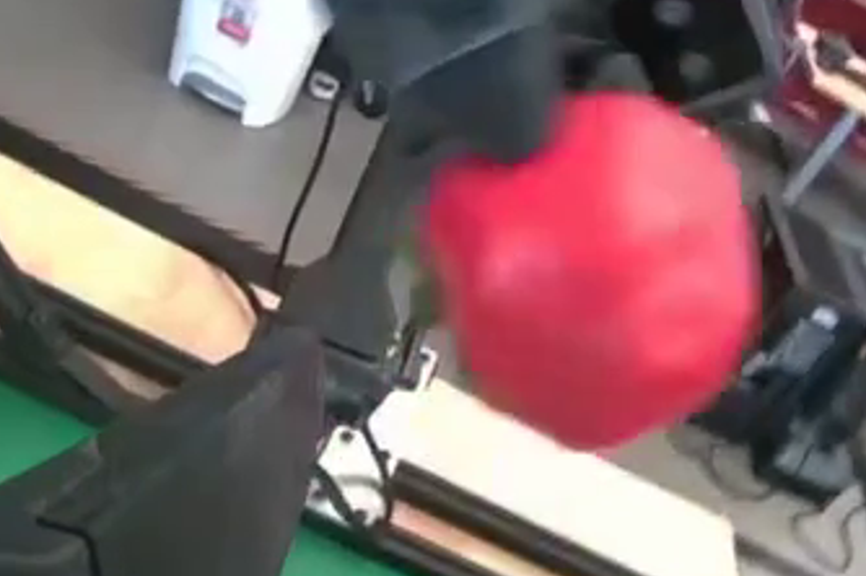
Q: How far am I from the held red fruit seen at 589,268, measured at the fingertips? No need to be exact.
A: I estimate 2 cm.
